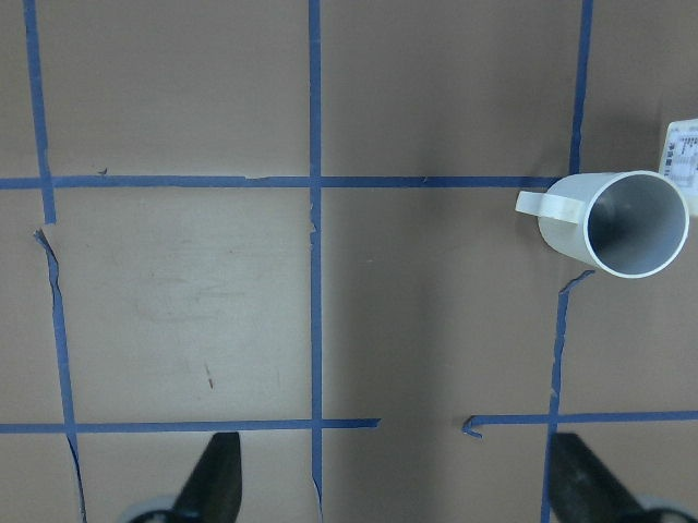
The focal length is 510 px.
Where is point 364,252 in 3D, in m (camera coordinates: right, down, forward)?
(0.012, -0.011, 0.474)

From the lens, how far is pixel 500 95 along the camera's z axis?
454mm

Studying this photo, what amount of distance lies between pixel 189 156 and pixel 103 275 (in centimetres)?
13.7

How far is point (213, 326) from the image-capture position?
480mm

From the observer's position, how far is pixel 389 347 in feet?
1.615

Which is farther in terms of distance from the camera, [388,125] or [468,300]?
[468,300]

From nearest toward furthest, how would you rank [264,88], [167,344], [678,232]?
1. [678,232]
2. [264,88]
3. [167,344]

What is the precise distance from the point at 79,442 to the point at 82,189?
0.249 meters

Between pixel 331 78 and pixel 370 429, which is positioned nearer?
pixel 331 78

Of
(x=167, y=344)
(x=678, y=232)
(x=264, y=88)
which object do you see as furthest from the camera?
(x=167, y=344)

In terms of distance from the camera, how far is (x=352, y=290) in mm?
480

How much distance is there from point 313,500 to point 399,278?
247mm

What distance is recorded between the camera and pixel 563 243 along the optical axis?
42.7 centimetres

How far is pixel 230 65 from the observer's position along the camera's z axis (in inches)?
17.27

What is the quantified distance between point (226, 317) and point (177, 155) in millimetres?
155

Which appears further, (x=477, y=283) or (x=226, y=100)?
(x=477, y=283)

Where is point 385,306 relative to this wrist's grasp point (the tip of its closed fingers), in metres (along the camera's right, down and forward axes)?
(0.020, -0.016, 0.324)

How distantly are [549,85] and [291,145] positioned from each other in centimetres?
23.7

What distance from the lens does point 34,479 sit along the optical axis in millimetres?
501

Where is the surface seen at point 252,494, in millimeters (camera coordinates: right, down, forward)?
(-101, 235, 514)

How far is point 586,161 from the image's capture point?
1.539 ft

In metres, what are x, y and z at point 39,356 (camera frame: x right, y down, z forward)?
(-0.296, 0.089, 0.478)

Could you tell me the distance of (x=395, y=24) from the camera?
1.438ft

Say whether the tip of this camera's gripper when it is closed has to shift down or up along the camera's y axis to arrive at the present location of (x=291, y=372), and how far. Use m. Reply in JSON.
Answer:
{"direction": "down", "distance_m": 0.048}

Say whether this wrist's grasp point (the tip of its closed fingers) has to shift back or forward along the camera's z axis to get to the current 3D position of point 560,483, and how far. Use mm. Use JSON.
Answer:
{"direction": "back", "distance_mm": 23}

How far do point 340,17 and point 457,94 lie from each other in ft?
0.398

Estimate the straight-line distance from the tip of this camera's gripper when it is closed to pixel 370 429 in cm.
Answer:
36.4
